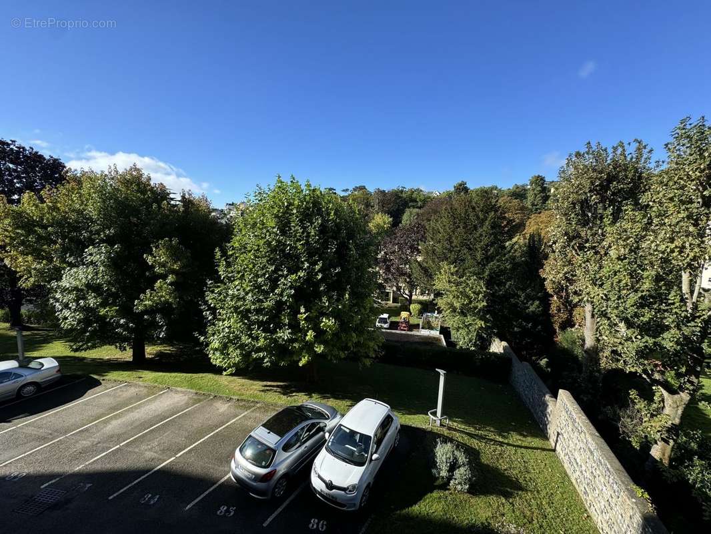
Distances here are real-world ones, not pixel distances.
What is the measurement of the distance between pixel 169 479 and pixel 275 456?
343 cm

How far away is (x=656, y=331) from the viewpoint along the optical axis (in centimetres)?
1060

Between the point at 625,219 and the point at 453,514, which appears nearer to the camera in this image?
the point at 453,514

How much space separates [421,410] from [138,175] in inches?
853

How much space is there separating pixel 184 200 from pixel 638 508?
2414 cm

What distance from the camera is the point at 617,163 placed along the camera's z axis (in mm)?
15914

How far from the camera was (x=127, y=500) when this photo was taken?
813cm

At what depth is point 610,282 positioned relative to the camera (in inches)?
478

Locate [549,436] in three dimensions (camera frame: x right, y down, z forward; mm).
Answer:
(7670, 6693, 12328)

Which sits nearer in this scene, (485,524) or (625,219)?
(485,524)

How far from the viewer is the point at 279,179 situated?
14.0 m

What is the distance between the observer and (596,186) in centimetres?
1622

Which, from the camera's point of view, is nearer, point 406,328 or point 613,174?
point 613,174

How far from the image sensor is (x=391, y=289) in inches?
1864

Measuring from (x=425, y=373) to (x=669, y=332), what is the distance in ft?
38.9

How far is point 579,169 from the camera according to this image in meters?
16.5

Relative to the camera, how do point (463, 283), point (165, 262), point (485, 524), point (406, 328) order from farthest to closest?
point (406, 328), point (463, 283), point (165, 262), point (485, 524)

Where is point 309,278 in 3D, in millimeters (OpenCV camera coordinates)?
(-1894, 477, 12727)

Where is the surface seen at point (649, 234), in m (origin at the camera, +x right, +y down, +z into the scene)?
(11.04, -1.21, 11.67)

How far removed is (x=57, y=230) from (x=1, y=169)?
17.8 meters

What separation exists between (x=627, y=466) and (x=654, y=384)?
3.18 m

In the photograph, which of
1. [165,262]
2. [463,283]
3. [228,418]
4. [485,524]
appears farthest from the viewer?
[463,283]

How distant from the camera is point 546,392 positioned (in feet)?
43.0
